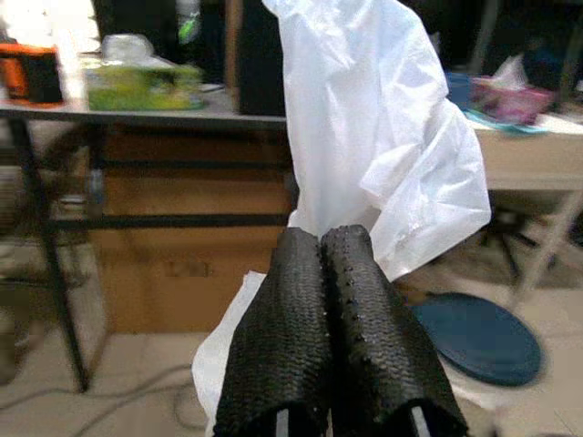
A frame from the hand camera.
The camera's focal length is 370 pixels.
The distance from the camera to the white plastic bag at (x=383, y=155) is 4.5 in.
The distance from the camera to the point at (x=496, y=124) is 31.0 in.
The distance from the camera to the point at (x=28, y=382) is 35.1 in.
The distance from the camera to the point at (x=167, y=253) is 36.1 in.
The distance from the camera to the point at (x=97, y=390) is 35.2 in.
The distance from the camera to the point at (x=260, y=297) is 2.7 in.
